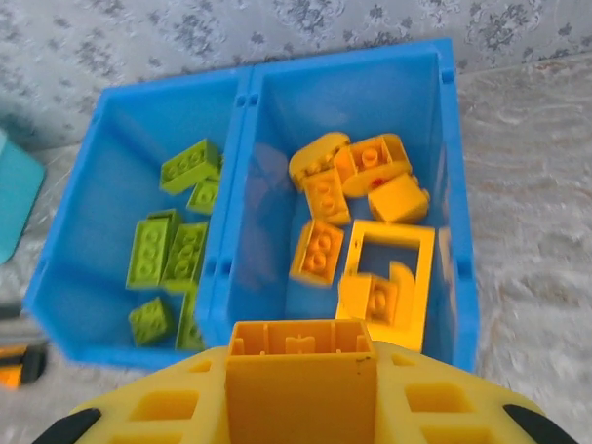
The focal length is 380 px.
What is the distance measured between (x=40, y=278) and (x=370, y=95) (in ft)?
0.954

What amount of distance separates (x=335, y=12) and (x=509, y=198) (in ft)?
0.748

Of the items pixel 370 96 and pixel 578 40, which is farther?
pixel 578 40

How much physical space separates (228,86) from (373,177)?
0.471 ft

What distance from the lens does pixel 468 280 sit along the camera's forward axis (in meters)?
0.201

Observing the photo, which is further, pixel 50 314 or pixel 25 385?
pixel 25 385

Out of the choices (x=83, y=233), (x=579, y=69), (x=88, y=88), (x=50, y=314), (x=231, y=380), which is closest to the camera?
(x=231, y=380)

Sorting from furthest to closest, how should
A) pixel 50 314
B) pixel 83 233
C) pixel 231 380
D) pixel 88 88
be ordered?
pixel 88 88 → pixel 83 233 → pixel 50 314 → pixel 231 380

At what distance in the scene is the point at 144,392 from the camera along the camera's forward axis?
0.068 meters

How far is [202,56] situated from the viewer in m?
0.395

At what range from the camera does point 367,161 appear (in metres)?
0.326

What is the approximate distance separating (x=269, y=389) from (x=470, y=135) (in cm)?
35.1

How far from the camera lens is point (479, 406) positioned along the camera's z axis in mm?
62

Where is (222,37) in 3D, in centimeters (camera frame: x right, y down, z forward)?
(-7.2, -18.2, 37.4)

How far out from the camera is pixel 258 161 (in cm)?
28.9

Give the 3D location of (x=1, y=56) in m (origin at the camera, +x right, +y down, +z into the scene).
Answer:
(-0.310, -0.175, 0.397)

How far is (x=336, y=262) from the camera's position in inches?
12.97

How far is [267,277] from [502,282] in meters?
0.186

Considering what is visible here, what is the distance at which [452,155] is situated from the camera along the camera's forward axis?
0.233 meters

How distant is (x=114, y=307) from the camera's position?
34.3 cm

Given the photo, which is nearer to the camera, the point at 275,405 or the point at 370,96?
the point at 275,405

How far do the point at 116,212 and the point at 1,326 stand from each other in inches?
8.06

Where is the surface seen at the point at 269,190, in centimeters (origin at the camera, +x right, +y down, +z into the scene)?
(-2.1, -2.5, 30.8)
